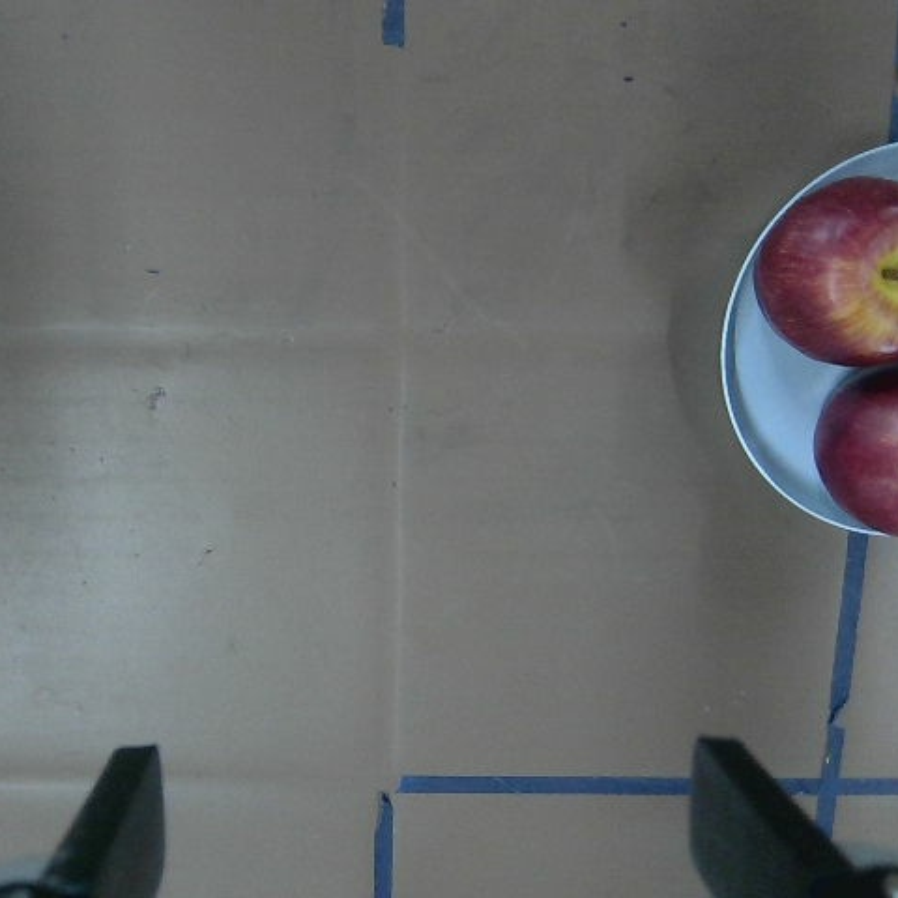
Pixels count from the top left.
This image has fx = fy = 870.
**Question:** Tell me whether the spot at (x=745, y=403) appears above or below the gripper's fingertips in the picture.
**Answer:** above

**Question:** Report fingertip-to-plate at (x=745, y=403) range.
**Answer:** 31.0cm

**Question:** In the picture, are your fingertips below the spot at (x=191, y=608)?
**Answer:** yes

